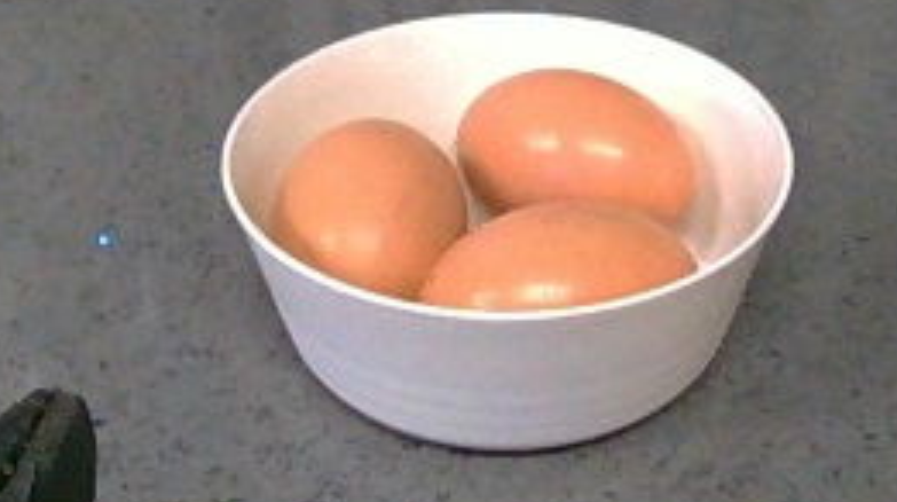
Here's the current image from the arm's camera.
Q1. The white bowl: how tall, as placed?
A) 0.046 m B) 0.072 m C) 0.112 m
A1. A

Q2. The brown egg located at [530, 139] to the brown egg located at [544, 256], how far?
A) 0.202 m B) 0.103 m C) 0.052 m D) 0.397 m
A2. C

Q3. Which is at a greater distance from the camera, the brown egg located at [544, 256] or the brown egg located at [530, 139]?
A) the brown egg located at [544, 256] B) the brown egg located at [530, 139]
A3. B

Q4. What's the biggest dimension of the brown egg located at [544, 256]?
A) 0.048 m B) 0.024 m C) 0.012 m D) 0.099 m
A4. A

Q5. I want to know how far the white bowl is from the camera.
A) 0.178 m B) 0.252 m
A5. B

